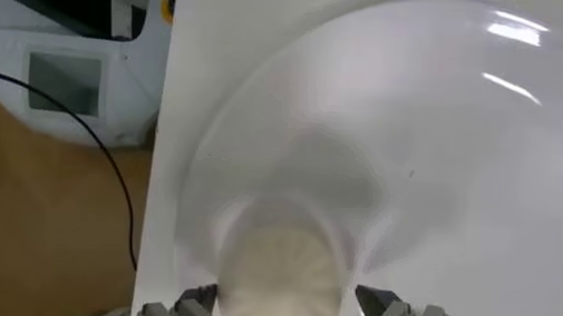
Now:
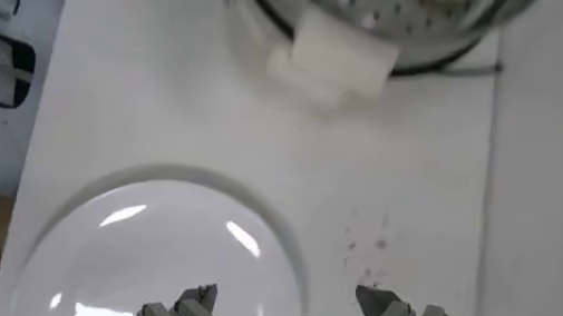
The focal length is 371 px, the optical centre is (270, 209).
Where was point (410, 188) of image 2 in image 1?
out of view
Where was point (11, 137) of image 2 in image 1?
[132, 73]
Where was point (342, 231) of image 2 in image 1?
out of view
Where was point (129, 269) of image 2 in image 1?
[350, 168]
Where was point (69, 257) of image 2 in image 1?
[256, 147]
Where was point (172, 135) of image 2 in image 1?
out of view
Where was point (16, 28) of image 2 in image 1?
out of view
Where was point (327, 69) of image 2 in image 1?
out of view
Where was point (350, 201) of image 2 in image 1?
out of view
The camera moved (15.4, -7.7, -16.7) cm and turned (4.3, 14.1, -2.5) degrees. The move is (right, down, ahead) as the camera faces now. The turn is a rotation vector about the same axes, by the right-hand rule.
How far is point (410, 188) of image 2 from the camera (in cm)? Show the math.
Match in image 1: out of view, so can't triangulate
Depth by eye ≈ 50.3 cm
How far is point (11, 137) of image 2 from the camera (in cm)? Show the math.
Match in image 1: (132, 73)
Lens distortion: small
With the camera's turn undone = (132, 73) rotated by (-4.3, -14.1, 2.5) degrees = (27, 80)
Disparity in y = 80 - 137 = -57 px
Pixels from centre = 80 - 209 = -129 px
Depth = (focal length · move down - pixels from centre · move ahead) / disparity = (371 · (-7.7) - (-129) · (-16.7)) / (-57) = (-2856.7 - 2154.3) / (-57) = -5011 / (-57) = 87.9 cm
